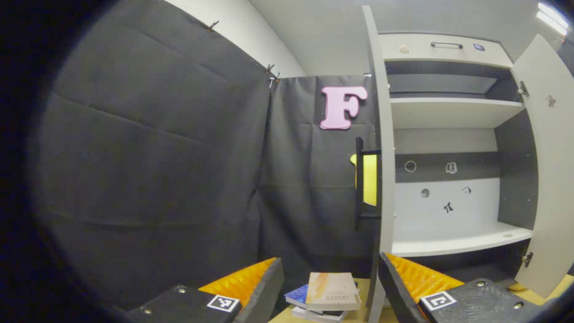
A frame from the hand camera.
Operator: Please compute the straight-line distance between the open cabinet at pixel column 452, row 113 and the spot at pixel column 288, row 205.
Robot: Roughly 0.960 m
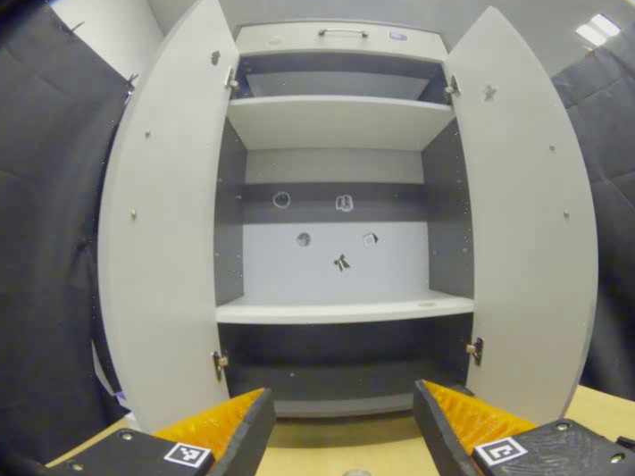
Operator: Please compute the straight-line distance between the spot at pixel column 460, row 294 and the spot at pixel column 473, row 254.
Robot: Roughly 0.111 m
